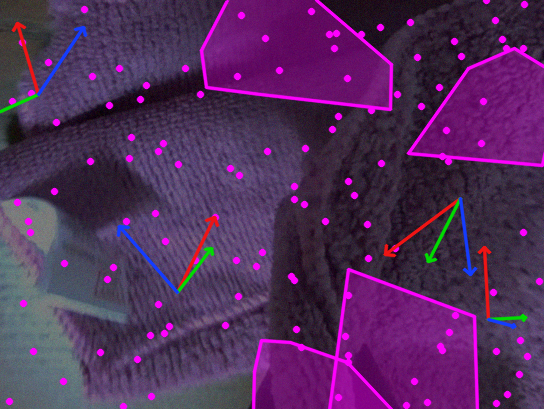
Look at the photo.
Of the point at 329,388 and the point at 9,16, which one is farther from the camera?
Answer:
point at 9,16
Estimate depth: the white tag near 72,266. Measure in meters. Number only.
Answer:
0.109
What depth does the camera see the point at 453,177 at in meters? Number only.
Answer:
0.113
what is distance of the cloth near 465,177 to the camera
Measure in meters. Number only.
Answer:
0.114
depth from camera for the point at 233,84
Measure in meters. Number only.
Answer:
0.116
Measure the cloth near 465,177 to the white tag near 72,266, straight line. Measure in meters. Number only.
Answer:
0.095
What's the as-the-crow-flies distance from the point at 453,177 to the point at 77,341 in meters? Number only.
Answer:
0.107
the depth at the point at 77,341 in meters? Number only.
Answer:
0.130
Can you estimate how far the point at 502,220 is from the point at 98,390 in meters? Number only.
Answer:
0.121
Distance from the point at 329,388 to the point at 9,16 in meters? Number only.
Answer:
0.108
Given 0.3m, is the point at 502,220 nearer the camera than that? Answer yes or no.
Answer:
Yes
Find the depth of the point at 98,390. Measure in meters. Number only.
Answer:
0.136
